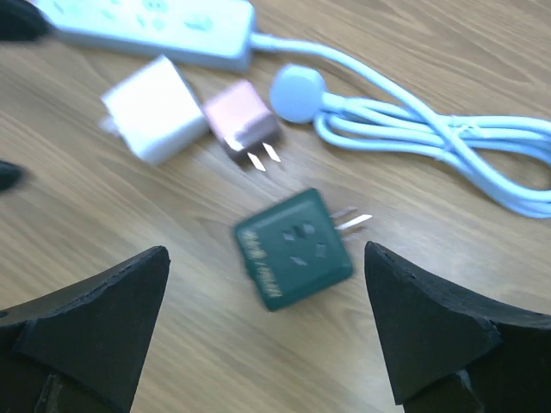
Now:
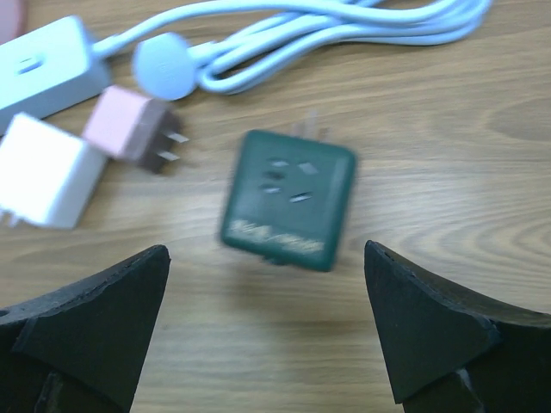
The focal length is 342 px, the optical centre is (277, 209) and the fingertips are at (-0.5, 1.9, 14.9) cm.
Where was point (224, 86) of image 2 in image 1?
[331, 139]
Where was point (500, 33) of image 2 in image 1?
out of view
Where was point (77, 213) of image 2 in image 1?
[163, 157]
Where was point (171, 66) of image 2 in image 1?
[302, 97]
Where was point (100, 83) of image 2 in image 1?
[239, 67]
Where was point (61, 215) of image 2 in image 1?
[153, 155]
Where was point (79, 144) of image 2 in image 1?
[196, 114]
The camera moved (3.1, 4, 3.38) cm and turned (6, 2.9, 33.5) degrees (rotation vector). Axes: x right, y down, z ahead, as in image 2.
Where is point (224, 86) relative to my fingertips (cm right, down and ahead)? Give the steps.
Same point in image 1: (331, 139)
Lens distortion: small
Corrected for the turn = (331, 139) rotated by (-6, -2.9, -33.5) degrees = (277, 161)
Parallax in y = 161 − 86 = 75 px
Pixels from centre = 161 − 209 = -48 px
Depth = (focal length × move down − pixels from centre × move ahead) ÷ parallax = (342 × 4 − (-48) × 3.38) ÷ 75 = (1368 − (-162.24)) ÷ 75 = 1530.24 ÷ 75 = 20.4 cm
Right of the camera = (x − centre x) × depth ÷ focal length = (224 − 277) × 20.4 ÷ 342 = -3.2 cm
Down from the camera = (y − centre y) × depth ÷ focal length = (86 − 209) × 20.4 ÷ 342 = -7.3 cm
From the fingertips = (right, down, depth) − fingertips = (-3.2, -7.3, 20.4) − (-0.5, 1.9, 14.9) = (-2.7, -9.2, 5.5) cm
Would the fingertips close on that exact spot? no
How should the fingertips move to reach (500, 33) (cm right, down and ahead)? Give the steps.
Same point in image 1: out of view, so can't triangulate
Depth ≈ 20.5 cm
Right of the camera ≈ 13.6 cm
Down from the camera ≈ -10.7 cm
From the fingertips = (right, down, depth) − fingertips = (13.6, -10.7, 20.5) − (-0.5, 1.9, 14.9) = (14.1, -12.6, 5.6) cm
Would the fingertips close on that exact spot? no
